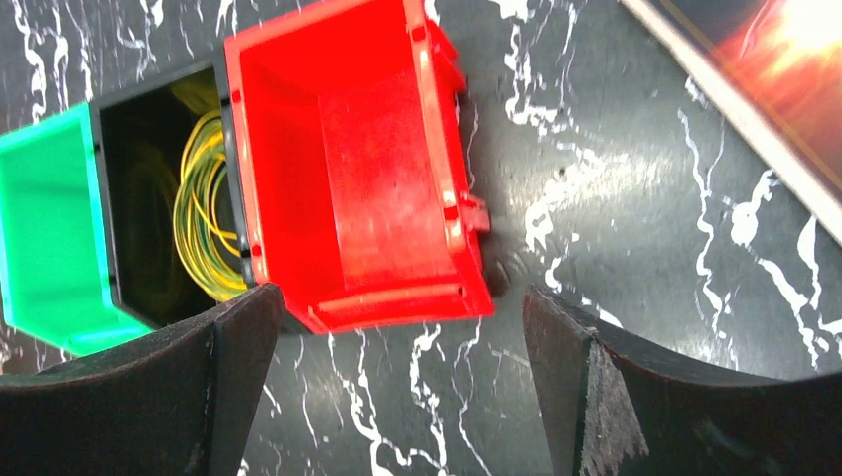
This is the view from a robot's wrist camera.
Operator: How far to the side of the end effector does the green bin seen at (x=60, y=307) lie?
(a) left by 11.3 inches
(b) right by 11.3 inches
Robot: (a) left by 11.3 inches
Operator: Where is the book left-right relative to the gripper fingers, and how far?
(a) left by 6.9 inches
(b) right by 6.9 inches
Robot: (b) right by 6.9 inches
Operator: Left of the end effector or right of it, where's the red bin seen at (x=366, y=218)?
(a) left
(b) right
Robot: (a) left
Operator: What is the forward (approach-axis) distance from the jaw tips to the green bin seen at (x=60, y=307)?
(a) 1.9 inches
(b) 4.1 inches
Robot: (b) 4.1 inches
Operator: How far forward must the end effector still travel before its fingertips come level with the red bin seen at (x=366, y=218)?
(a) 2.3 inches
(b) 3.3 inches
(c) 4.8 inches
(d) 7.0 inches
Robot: (c) 4.8 inches
